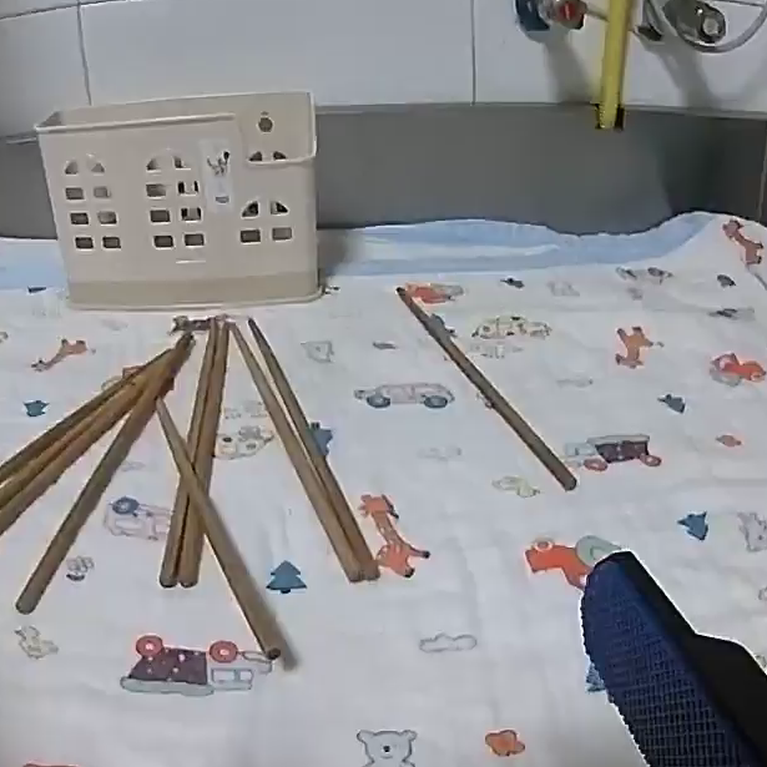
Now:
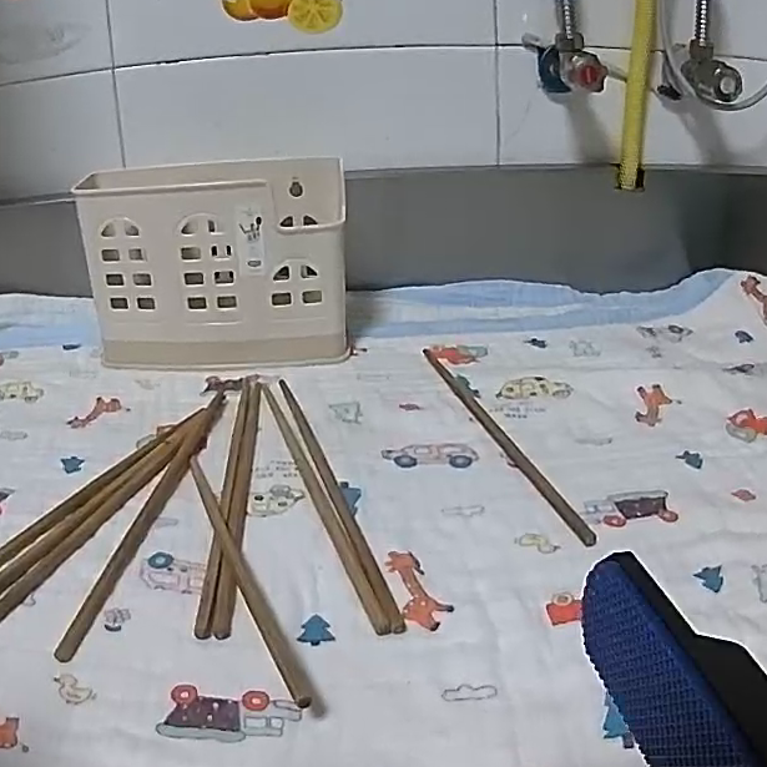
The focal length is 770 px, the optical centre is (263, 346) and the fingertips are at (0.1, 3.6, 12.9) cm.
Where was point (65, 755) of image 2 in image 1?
[26, 711]
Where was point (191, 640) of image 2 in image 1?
[156, 589]
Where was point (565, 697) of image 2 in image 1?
[547, 649]
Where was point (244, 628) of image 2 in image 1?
[211, 576]
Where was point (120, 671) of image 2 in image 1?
[83, 622]
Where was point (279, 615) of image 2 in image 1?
[248, 562]
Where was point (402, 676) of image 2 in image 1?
[376, 626]
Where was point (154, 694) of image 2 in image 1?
[118, 646]
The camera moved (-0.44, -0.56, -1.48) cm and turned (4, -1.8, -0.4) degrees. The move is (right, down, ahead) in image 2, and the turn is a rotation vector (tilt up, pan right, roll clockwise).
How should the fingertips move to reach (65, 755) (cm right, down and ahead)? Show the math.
Match in image 1: (26, 711)
Lens distortion: large, but it has little effect on this depth
Corrected for the turn = (26, 711) rotated by (-4, 1.8, 0.4) degrees = (41, 774)
Shift in x = 41 - 65 = -24 px
Pixels from centre = 41 - 263 = -222 px
Depth = (focal length · move right - pixels from centre · move ahead) / shift = (770 · (-0.44) - (-222) · (-1.48)) / (-24) = (-338.8 - 328.56) / (-24) = -667.36 / (-24) = 27.8 cm
Right of the camera ≈ -8.2 cm
Down from the camera ≈ 16.9 cm
From the fingertips = (right, down, depth) - fingertips = (-8.2, 16.9, 27.8) - (0.1, 3.6, 12.9) = (-8.3, 13.3, 14.9) cm
Is that point where the fingertips would close? no
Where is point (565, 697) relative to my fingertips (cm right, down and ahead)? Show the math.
Match in image 1: (547, 649)
Lens distortion: too large to triangulate
Depth ≈ 27.4 cm
Right of the camera ≈ 12.4 cm
Down from the camera ≈ 14.4 cm
From the fingertips = (right, down, depth) - fingertips = (12.4, 14.4, 27.4) - (0.1, 3.6, 12.9) = (12.3, 10.8, 14.5) cm
Is that point where the fingertips would close? no
